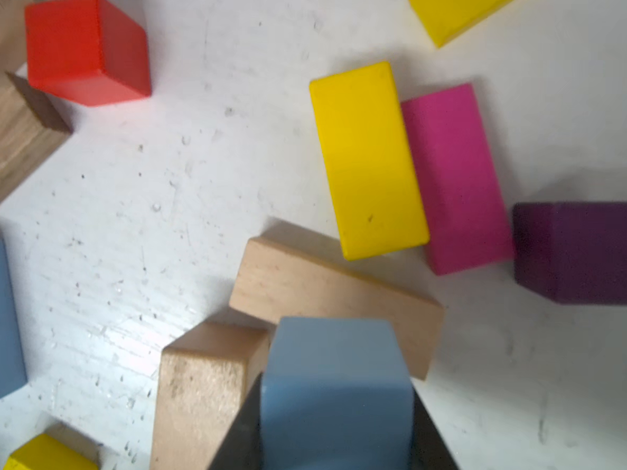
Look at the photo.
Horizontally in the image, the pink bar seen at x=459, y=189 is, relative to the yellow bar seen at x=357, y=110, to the right.
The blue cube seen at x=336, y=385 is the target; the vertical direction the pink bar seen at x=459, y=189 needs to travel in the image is down.
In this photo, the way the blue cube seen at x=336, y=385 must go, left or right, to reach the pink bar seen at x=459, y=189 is right.
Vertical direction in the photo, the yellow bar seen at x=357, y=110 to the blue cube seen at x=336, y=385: down.
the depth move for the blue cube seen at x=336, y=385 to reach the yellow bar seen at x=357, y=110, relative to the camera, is farther
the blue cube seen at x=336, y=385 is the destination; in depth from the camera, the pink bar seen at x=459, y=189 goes closer
